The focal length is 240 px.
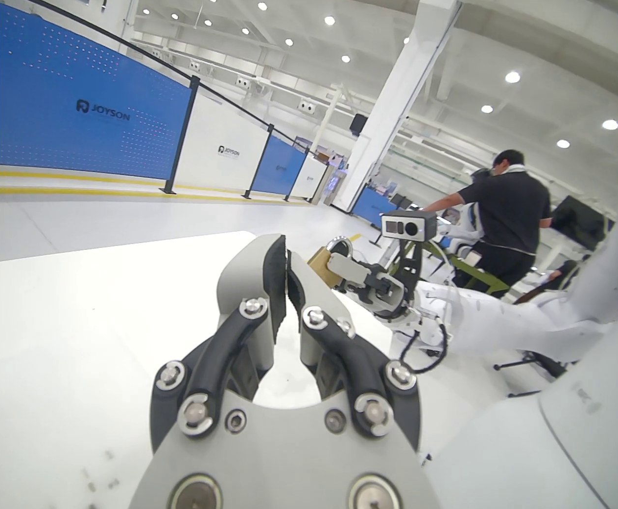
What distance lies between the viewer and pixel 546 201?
65.95 inches

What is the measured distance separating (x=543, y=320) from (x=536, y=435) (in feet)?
0.87

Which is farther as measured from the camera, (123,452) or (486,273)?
(486,273)

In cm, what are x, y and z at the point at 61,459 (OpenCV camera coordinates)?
(-23.1, 19.3, 17.4)

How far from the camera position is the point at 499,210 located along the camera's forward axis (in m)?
1.70

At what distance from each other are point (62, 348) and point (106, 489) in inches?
6.87

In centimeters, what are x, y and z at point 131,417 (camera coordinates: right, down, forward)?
(-20.0, 18.5, 23.7)

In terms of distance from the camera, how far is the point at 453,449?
36.6 cm

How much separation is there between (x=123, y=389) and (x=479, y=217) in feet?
7.28

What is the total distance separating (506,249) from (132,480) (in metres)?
2.26

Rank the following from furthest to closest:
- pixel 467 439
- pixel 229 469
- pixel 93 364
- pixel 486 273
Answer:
pixel 486 273
pixel 467 439
pixel 93 364
pixel 229 469

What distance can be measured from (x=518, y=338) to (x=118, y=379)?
68.3 cm

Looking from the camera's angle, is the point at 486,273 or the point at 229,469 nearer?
the point at 229,469

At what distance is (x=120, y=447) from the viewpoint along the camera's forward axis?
8.24 inches

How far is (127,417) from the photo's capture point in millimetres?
234

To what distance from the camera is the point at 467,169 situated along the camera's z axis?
6672 mm

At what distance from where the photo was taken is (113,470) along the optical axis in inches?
7.52

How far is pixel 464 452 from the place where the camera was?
1.105ft

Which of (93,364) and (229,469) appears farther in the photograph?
(93,364)

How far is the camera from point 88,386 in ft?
0.78

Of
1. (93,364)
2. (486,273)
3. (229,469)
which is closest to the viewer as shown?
(229,469)

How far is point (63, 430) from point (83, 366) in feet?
0.25

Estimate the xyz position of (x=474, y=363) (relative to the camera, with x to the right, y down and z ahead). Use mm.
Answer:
(1738, 1136, 2452)
